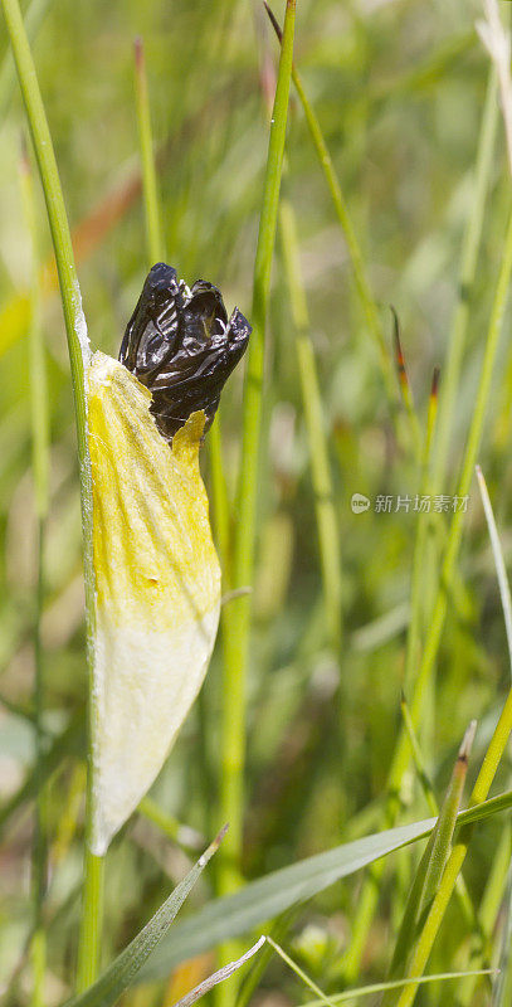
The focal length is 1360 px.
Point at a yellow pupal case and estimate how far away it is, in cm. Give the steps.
Pixel: (145, 587)
Opposite edges: (100, 855), (145, 390)
Span in pixels = √((145 - 100)² + (855 - 390)²) = 467 px
Real span ≈ 2.6 cm
Distance from the camera = focal length × real span / span in pixels = 1360 × 2.6 / 467 = 7.6 cm
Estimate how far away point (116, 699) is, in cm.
7.6
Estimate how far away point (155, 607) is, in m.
0.076
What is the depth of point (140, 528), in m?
0.075
